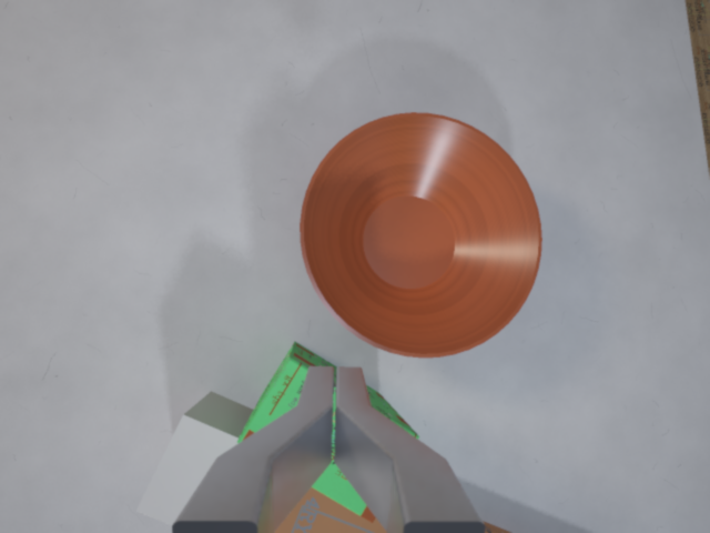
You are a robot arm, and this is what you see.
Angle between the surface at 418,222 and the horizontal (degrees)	0°
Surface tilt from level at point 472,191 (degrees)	42°
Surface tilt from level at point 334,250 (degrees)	42°
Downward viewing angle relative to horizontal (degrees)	81°
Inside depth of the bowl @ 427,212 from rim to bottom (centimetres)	3.8 cm
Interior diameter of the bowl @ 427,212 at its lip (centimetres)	14.8 cm
